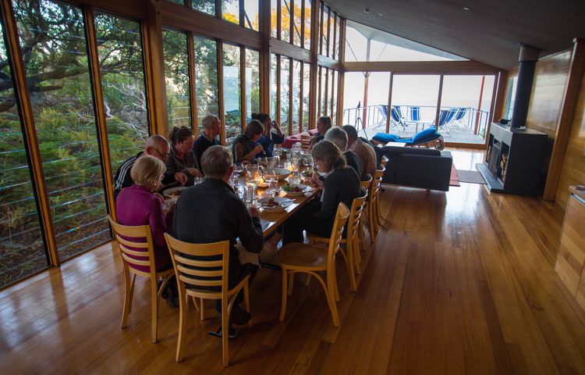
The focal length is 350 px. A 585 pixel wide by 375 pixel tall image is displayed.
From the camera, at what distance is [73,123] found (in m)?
3.29

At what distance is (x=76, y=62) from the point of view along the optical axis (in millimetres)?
3270

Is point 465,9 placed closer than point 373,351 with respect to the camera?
No

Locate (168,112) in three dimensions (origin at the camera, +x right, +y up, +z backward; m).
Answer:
(-1.55, 0.94, -4.40)

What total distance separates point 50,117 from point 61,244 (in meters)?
1.18

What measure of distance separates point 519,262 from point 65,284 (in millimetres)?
4216

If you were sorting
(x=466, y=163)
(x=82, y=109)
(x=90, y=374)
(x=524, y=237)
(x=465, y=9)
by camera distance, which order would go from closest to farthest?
(x=90, y=374) → (x=82, y=109) → (x=524, y=237) → (x=465, y=9) → (x=466, y=163)

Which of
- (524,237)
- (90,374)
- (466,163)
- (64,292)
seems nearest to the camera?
(90,374)

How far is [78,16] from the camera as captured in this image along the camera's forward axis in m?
3.25

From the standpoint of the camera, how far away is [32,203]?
3000 millimetres

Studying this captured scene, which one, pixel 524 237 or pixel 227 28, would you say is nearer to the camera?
pixel 524 237

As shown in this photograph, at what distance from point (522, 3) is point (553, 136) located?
8.45 feet

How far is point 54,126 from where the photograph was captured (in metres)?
3.12

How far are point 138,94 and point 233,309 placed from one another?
2809 mm

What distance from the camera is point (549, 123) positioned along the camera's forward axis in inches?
229

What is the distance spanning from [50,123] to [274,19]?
5350 mm

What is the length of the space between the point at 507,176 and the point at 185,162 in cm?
531

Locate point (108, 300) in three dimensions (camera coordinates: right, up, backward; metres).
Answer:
(-1.43, -0.88, -2.73)

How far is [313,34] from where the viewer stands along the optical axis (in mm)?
9156

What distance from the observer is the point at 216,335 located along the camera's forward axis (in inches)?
93.2

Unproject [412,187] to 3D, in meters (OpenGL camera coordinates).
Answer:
(2.00, 0.01, -5.87)

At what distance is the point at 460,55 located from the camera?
10344 millimetres

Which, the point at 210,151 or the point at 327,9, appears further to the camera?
the point at 327,9
